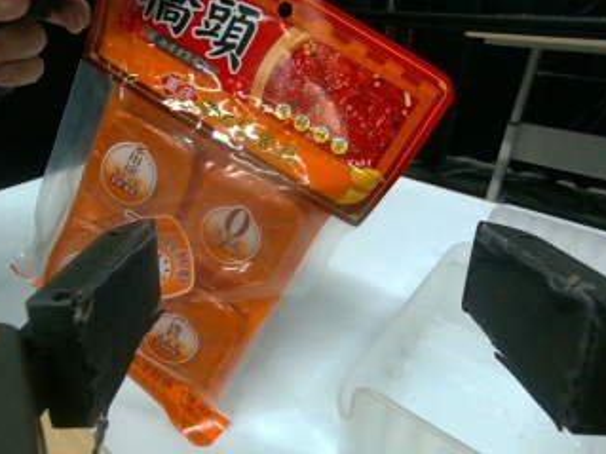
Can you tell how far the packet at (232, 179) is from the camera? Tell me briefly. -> Its depth is about 23.0 cm.
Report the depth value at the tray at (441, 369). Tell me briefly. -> Roughly 31.8 cm from the viewpoint.
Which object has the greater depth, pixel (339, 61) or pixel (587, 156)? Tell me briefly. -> pixel (587, 156)
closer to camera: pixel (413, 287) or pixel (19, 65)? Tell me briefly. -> pixel (19, 65)
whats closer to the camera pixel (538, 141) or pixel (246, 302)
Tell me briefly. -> Pixel (246, 302).
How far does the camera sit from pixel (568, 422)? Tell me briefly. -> The depth is 7.3 cm.
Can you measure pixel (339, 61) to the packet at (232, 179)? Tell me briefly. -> It comes to 8.4 cm.
